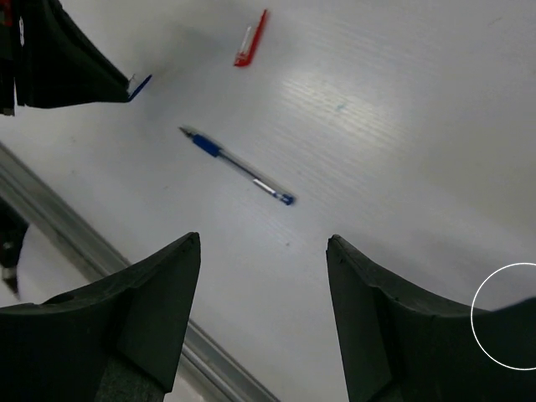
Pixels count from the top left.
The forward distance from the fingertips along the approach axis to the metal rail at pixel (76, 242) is 149 millimeters.
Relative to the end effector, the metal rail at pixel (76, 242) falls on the left.
